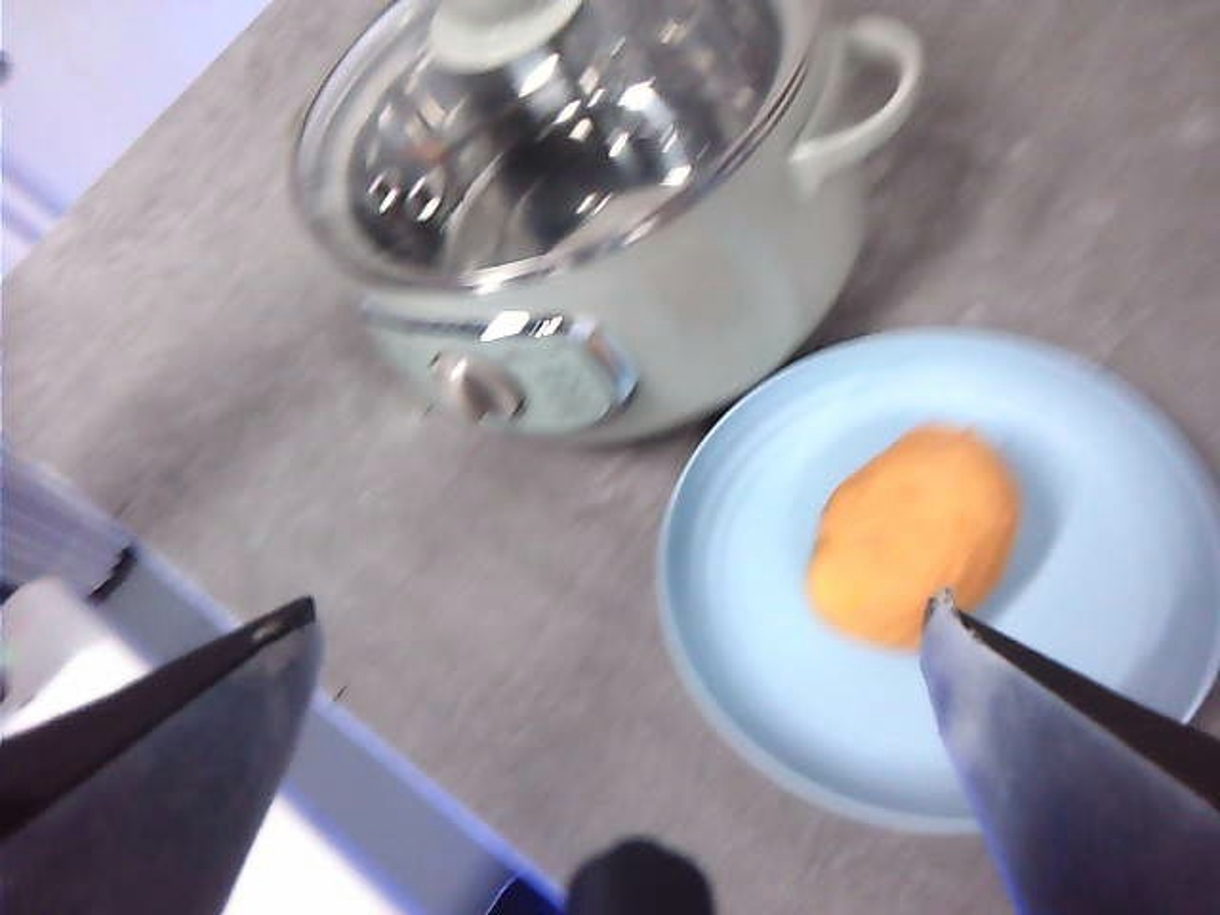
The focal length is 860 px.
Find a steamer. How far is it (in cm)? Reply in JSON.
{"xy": [610, 286], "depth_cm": 31.5}
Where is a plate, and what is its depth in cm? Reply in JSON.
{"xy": [801, 689], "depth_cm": 33.2}
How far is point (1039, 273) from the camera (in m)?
0.392
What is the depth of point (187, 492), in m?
0.512
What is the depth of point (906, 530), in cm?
29.3
